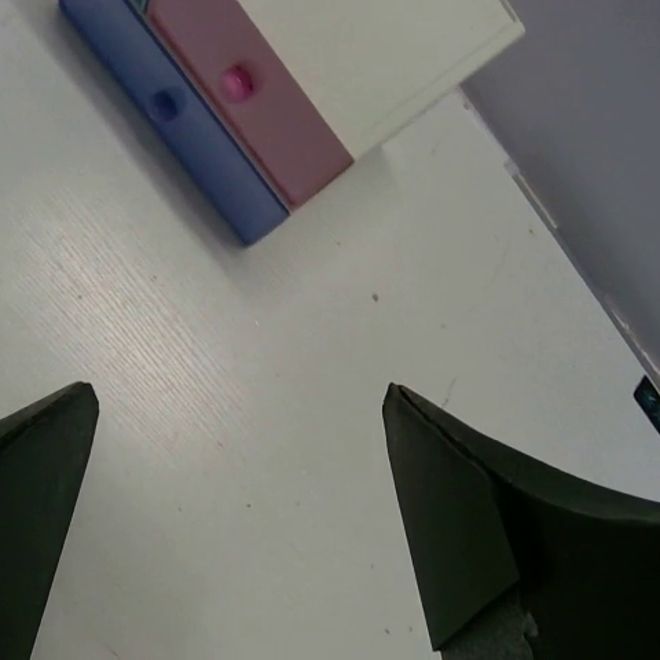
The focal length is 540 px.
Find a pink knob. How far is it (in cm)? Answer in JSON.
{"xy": [238, 85], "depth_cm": 29.3}
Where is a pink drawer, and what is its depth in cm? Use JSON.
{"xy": [211, 35], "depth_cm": 29.2}
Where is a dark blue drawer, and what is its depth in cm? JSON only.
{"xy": [113, 28], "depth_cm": 35.2}
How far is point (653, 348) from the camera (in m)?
0.583
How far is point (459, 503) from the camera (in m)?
0.095
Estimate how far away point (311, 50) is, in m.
0.275
